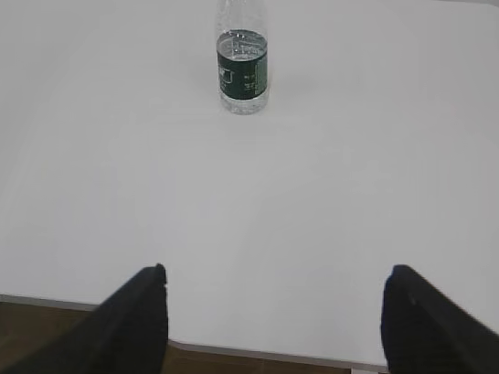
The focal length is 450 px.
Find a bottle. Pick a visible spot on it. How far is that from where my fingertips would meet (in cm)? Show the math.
Where the fingertips would meet: at (272, 280), depth ≈ 12.1 cm
Bottle: at (241, 16), depth ≈ 46.3 cm
Ahead = object depth - fingertip depth = 46.3 - 12.1 = 34.2 cm
Right of the fingertips ≈ -3.5 cm
Down from the fingertips ≈ -20.0 cm
Distance = sqrt(ahead^2 + right^2 + down^2) = sqrt(34.2^2 + (-3.5)^2 + (-20.0)^2) = 39.8 cm
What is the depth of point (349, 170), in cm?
49.3
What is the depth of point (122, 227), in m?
0.436
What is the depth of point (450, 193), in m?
0.477
